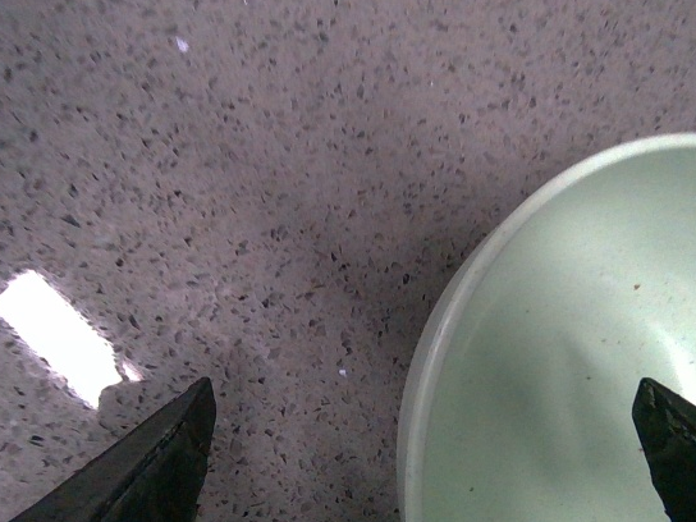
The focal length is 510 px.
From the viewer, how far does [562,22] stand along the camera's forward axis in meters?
0.166

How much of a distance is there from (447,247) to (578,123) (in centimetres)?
6.4

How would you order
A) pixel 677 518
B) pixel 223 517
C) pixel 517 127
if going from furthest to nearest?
pixel 517 127, pixel 223 517, pixel 677 518

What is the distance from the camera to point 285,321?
13.4cm

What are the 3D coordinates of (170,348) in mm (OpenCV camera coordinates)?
(-44, 22, 127)

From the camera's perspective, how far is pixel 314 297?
0.447 ft

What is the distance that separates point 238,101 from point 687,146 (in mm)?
106

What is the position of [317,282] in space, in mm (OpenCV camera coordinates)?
(-8, 6, 137)

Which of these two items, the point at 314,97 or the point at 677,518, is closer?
the point at 677,518

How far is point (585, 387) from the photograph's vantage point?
0.483ft

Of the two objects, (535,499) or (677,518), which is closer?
(677,518)

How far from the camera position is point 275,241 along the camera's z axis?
0.136 meters

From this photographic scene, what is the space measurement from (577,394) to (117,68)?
0.155m

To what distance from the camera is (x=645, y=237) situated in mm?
130

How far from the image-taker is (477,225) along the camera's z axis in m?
0.149

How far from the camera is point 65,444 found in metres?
0.119

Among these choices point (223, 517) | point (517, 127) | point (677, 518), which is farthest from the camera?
point (517, 127)

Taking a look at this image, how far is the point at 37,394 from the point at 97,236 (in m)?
0.039

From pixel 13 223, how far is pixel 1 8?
5.3cm

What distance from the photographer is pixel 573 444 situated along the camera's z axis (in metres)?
0.145

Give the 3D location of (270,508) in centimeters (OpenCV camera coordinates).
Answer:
(-1.9, 6.2, 12.7)

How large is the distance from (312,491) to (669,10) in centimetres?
19.9
